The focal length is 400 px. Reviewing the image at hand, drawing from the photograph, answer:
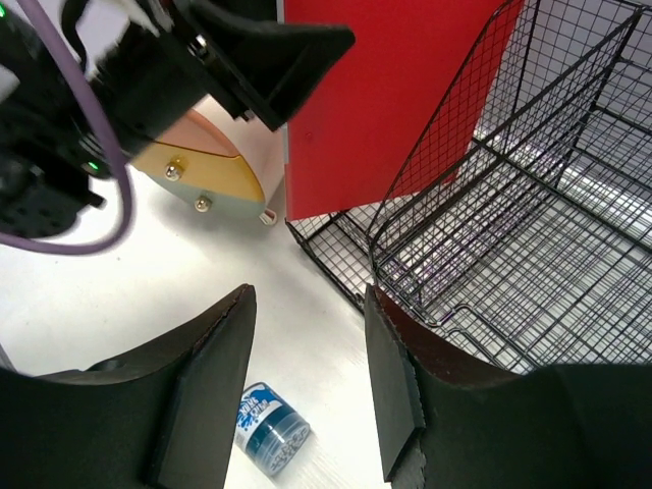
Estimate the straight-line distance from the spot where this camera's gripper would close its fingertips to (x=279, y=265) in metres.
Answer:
0.417

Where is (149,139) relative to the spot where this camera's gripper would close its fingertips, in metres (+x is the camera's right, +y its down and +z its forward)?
(-0.122, -0.097, 0.137)

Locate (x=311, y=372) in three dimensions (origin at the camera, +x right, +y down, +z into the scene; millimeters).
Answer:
(-18, 147, 481)

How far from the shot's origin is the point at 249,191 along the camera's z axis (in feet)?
1.568

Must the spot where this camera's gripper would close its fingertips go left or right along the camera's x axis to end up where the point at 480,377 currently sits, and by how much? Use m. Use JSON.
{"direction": "right", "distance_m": 0.033}

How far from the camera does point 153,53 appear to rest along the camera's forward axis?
0.243 m

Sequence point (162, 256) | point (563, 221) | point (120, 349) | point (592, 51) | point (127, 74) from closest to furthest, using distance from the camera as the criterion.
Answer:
1. point (127, 74)
2. point (592, 51)
3. point (563, 221)
4. point (120, 349)
5. point (162, 256)

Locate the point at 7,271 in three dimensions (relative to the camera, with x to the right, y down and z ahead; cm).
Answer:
(-54.7, 3.6, 67.6)

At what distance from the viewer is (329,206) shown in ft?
1.578

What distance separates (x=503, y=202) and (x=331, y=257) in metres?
0.243

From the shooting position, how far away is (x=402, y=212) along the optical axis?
457mm

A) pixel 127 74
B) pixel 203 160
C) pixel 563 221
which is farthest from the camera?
pixel 563 221

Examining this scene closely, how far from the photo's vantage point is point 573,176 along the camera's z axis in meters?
0.524

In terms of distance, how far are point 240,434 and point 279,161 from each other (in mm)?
317

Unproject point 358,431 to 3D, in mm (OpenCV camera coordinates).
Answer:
(35, 199, 438)

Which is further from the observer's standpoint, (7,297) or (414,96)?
(7,297)

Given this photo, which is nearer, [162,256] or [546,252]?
[546,252]

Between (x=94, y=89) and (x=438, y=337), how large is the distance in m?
0.274

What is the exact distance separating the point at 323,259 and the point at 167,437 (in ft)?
1.586

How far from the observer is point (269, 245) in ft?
1.909

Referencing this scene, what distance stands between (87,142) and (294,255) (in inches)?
13.05

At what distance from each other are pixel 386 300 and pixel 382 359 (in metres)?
0.025

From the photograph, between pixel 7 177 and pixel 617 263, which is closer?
pixel 7 177

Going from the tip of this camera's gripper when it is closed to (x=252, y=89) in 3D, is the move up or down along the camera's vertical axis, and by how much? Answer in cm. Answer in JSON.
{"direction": "up", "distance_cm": 11.7}

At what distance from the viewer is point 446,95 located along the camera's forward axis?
395 millimetres

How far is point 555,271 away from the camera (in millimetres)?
474

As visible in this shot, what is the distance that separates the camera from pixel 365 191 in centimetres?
48.6
